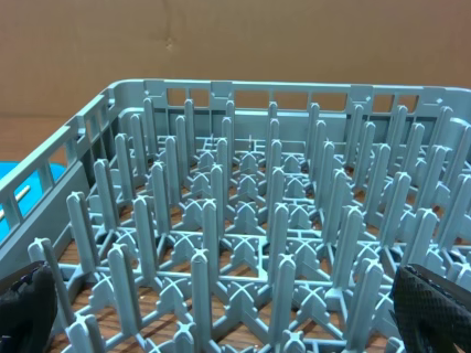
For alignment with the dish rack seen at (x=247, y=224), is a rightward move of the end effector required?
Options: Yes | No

Yes

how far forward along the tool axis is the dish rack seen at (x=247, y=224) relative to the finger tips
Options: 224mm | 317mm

224mm

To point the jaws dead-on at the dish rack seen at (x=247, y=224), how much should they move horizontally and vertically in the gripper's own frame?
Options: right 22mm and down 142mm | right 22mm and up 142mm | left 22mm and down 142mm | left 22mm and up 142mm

right 22mm and down 142mm

